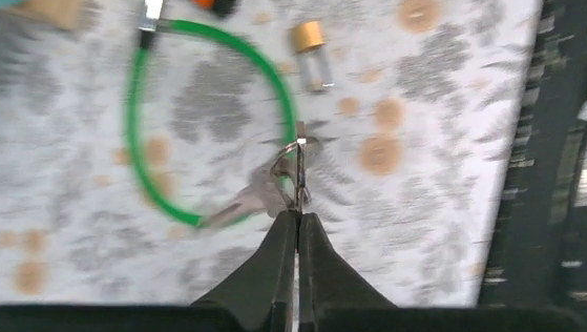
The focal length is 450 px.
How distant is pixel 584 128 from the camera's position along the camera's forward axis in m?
0.397

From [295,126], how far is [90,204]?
247 millimetres

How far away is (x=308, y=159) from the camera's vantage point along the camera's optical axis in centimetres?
45.4

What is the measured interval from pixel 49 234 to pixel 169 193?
0.154m

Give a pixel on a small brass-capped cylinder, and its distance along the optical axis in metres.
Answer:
(310,62), 0.463 metres

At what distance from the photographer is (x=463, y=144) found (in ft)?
1.382

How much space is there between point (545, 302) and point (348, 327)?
43.1 cm

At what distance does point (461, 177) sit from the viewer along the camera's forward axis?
0.419 m

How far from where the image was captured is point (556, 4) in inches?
16.26

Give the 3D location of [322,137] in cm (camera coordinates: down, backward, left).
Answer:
(-2.9, -45.3, -3.0)

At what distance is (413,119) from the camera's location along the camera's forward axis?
0.434m

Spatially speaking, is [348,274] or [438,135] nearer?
[348,274]

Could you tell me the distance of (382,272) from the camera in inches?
16.80

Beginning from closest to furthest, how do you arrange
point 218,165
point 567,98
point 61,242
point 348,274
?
point 348,274, point 567,98, point 218,165, point 61,242

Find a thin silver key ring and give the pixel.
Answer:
(291, 163)

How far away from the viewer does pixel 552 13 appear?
413 millimetres

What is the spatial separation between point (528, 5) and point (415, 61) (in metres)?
0.117

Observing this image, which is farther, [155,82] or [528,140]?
[155,82]

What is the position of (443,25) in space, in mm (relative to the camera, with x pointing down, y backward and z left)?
(-137, -436, -147)

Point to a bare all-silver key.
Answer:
(248, 205)
